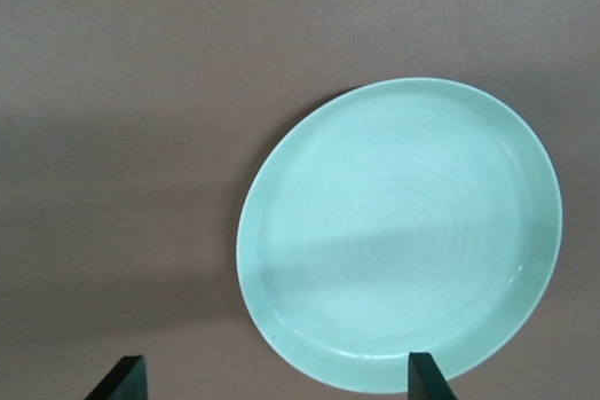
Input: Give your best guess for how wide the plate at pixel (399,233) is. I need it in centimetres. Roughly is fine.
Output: The estimated width of the plate at pixel (399,233) is 19 centimetres.
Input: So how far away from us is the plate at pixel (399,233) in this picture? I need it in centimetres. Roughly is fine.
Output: The z-distance from the camera to the plate at pixel (399,233) is 26 centimetres.
